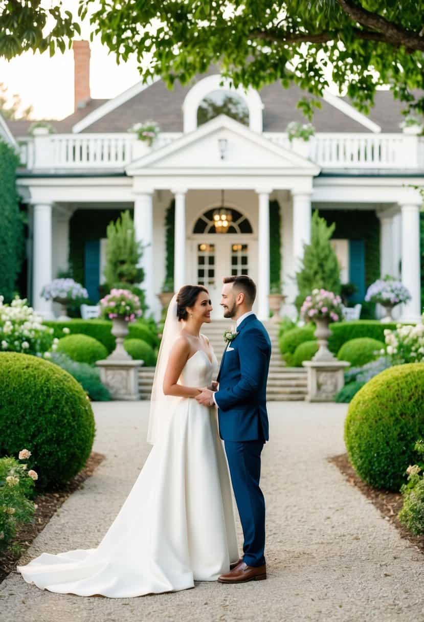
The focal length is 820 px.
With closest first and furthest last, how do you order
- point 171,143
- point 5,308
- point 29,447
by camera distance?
point 29,447, point 5,308, point 171,143

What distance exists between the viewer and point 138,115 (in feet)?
82.1

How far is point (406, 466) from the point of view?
6633 millimetres

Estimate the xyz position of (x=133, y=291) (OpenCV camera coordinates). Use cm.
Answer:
(-194, -49, 2009)

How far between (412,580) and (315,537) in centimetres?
115

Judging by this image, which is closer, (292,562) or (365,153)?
(292,562)

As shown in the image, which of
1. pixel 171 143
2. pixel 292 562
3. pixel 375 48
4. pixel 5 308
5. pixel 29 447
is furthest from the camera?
pixel 171 143

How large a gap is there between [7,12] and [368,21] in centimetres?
281

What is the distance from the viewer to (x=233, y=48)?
30.1 ft

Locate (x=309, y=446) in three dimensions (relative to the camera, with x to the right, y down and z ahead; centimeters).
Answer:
(118, 164, 989)

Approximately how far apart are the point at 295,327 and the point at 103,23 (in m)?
11.8

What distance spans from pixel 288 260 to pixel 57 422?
17.3 m

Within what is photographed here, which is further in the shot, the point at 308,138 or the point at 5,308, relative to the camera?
the point at 308,138

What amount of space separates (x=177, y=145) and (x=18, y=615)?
17.7 metres

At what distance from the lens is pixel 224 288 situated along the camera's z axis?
15.3ft

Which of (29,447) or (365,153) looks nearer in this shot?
(29,447)

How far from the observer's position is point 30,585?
4512mm

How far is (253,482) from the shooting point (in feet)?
15.0

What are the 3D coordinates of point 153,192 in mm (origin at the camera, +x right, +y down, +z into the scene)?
(-1527, -3073, 21172)

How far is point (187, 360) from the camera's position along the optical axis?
4.74 metres

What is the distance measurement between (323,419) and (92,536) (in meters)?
7.39

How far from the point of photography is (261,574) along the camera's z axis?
459 cm

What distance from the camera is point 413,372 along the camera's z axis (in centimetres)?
686
